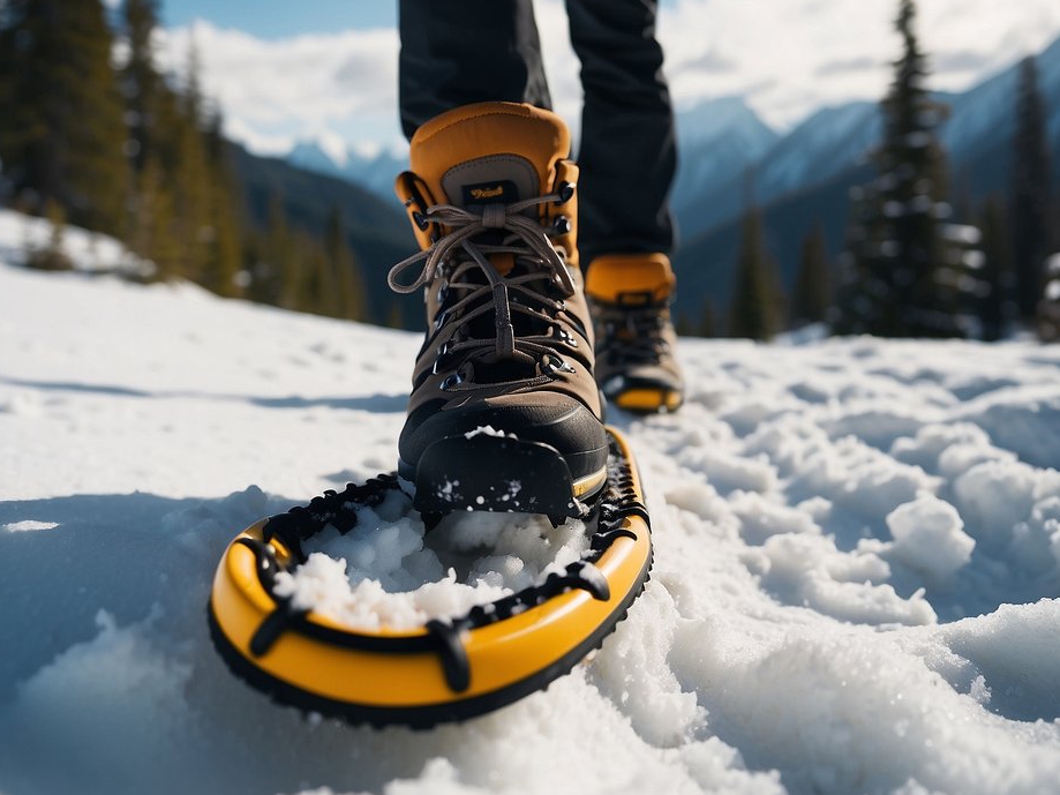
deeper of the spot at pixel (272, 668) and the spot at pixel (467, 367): spot at pixel (467, 367)
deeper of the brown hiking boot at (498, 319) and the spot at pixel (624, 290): spot at pixel (624, 290)
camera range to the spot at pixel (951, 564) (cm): 48.7
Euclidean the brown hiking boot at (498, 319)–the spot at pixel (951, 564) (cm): 30.8
